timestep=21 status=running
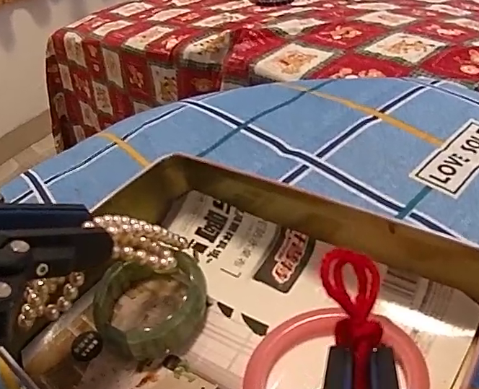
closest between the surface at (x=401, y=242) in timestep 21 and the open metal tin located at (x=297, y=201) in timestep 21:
the surface at (x=401, y=242) in timestep 21
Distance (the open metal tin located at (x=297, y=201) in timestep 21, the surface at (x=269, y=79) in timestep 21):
14 inches
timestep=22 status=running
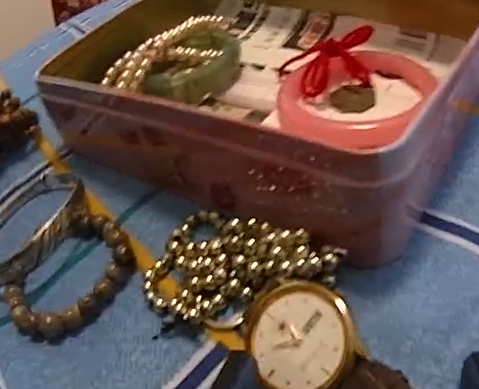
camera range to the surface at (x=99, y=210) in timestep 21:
9 inches
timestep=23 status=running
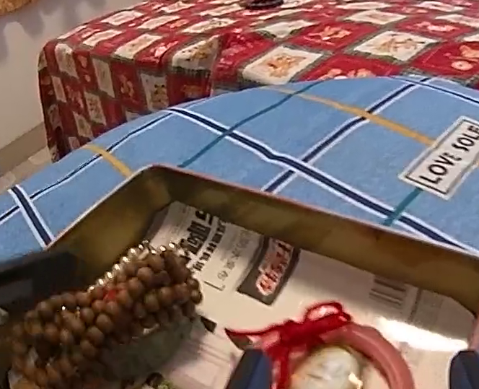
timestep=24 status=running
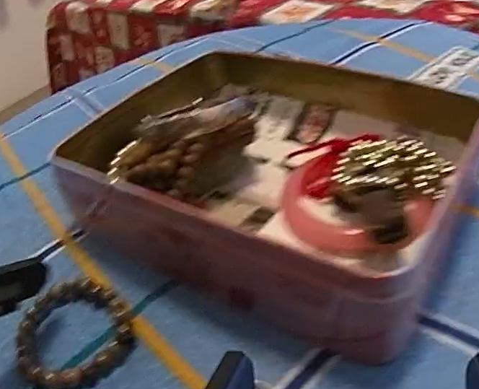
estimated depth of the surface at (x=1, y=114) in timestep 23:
71 inches
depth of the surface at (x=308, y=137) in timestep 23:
13 inches
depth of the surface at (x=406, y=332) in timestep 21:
7 inches
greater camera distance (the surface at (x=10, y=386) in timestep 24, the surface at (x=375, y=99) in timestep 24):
the surface at (x=375, y=99) in timestep 24
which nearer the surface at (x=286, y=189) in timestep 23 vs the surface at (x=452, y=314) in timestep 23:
the surface at (x=452, y=314) in timestep 23
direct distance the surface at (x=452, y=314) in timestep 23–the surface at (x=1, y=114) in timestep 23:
82 inches
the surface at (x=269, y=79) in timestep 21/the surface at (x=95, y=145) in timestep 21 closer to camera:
the surface at (x=95, y=145) in timestep 21
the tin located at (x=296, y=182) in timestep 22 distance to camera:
5 inches
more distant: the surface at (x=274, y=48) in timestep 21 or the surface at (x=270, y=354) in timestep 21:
the surface at (x=274, y=48) in timestep 21
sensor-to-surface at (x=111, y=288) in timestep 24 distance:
8 inches
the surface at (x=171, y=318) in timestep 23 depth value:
8 inches
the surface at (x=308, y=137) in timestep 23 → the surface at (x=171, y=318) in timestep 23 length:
7 inches
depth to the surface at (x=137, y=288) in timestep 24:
8 inches
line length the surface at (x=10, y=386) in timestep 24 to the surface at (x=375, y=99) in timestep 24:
10 inches
